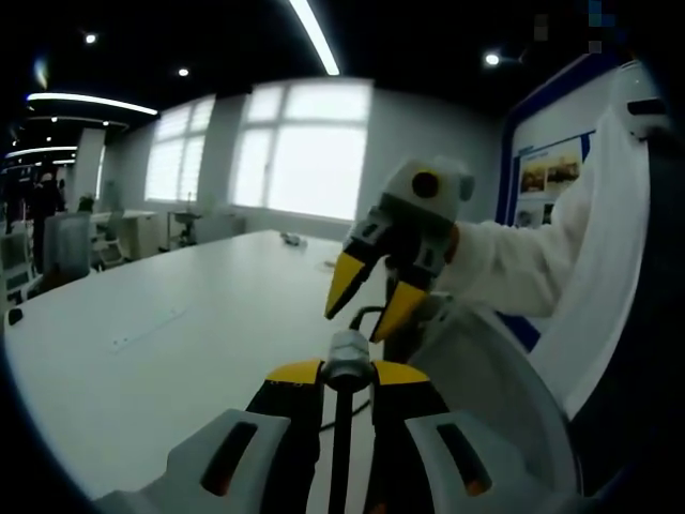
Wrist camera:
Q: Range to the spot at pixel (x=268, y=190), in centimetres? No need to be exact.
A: Around 257 centimetres
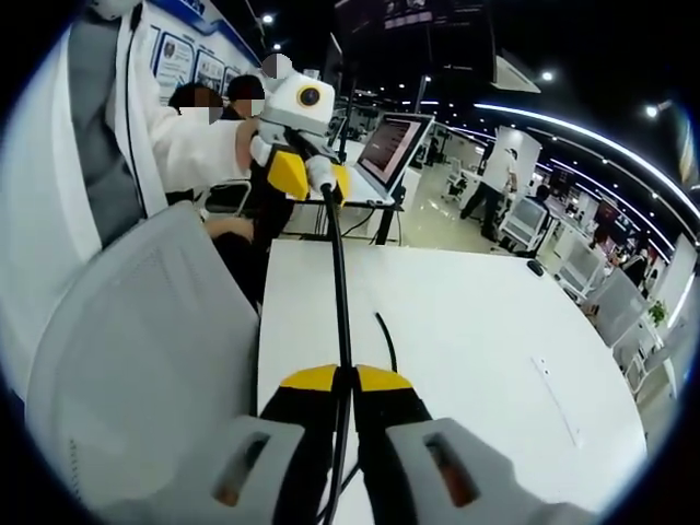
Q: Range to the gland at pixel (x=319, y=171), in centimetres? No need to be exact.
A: Around 16 centimetres
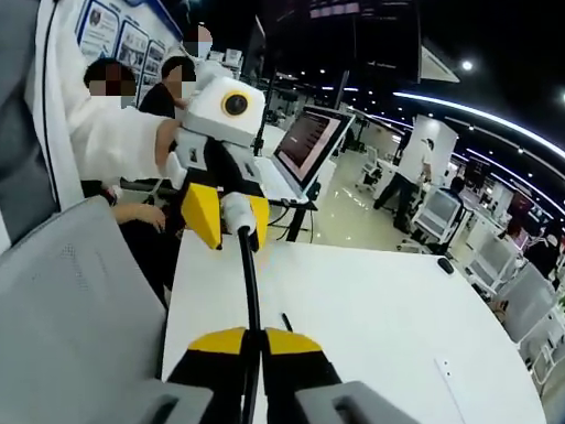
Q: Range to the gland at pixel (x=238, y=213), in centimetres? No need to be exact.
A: Around 15 centimetres
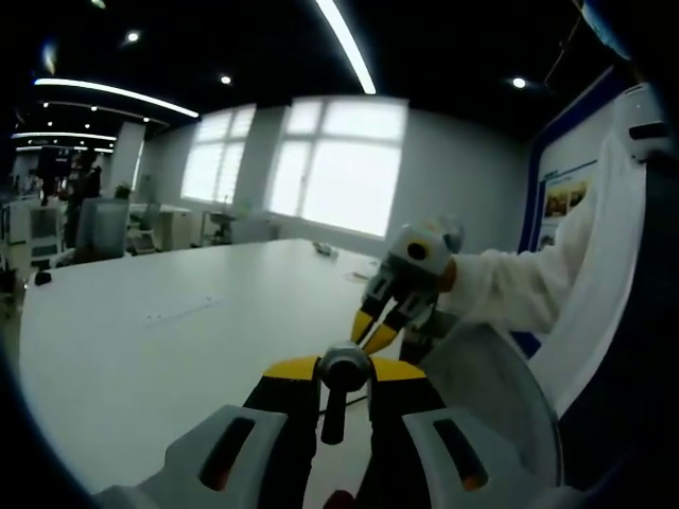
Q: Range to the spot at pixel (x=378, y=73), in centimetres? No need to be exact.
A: Around 202 centimetres
